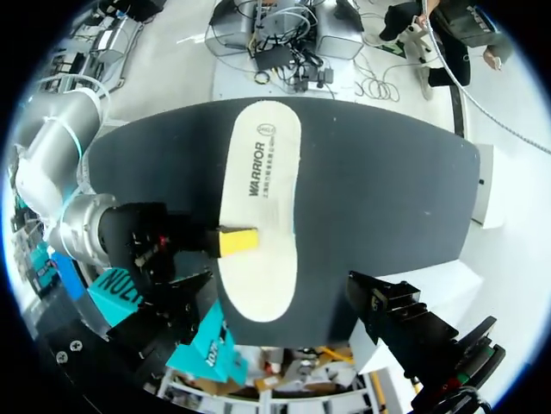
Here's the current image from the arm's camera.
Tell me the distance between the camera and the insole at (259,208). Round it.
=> approximately 17cm
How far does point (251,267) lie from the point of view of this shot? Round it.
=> approximately 18cm
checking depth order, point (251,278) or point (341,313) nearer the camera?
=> point (251,278)
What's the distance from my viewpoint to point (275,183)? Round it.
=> approximately 17cm
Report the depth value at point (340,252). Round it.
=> approximately 36cm
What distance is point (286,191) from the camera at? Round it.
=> approximately 17cm
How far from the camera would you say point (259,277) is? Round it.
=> approximately 19cm
